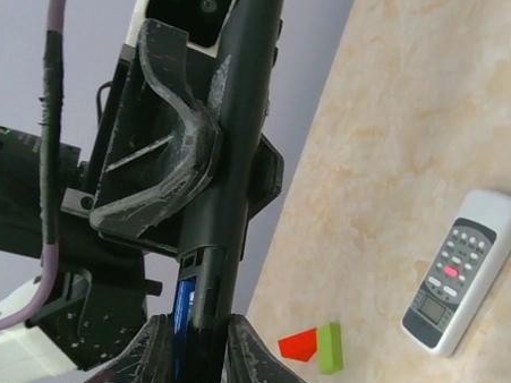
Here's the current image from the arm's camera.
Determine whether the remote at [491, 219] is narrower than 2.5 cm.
nope
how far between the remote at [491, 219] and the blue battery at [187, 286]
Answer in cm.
roughly 31.1 cm
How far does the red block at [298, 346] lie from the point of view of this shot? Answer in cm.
roughly 55.7 cm
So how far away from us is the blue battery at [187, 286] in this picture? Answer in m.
roughly 0.144 m
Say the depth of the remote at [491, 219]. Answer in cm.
roughly 36.5 cm
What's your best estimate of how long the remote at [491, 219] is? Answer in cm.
roughly 13.2 cm
